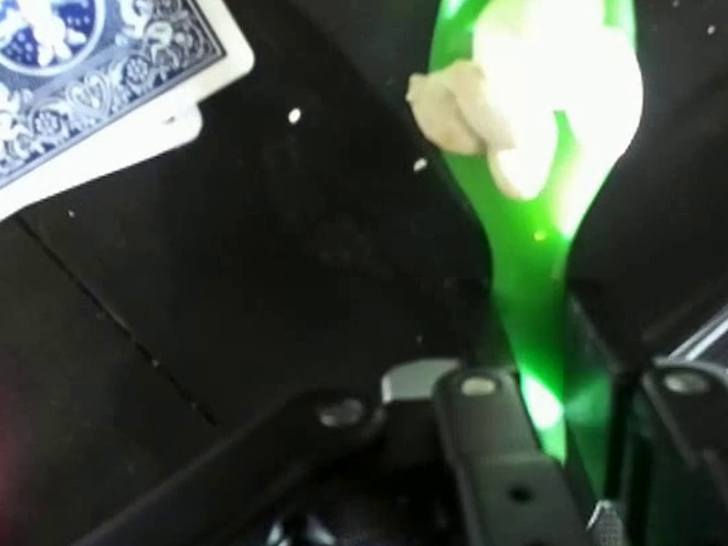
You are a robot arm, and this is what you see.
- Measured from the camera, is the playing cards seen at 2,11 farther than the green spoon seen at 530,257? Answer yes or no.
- Yes
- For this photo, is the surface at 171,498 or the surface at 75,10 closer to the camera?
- The surface at 171,498
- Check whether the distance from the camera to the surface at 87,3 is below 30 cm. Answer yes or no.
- Yes
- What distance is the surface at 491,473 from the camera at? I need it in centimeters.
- 10.2 cm
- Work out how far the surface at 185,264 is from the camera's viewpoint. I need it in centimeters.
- 20.4 cm
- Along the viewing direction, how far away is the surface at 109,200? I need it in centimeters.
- 20.0 cm
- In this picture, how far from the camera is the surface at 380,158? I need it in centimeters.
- 20.2 cm
